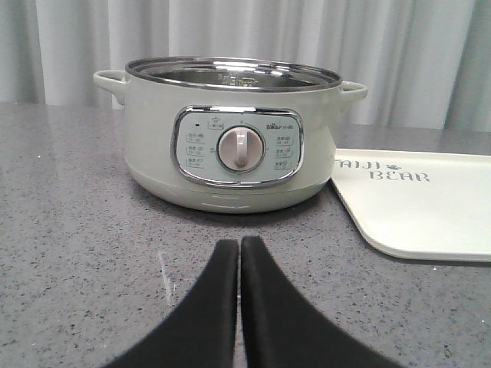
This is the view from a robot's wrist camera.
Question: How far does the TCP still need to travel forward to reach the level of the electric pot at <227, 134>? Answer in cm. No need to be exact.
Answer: About 21 cm, forward only.

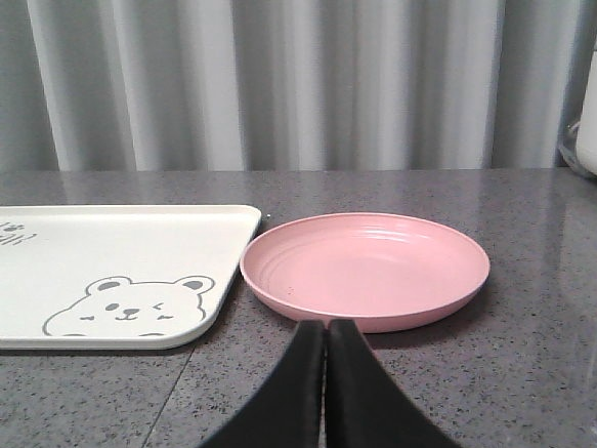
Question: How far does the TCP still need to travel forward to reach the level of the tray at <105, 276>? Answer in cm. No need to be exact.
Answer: About 29 cm, forward only.

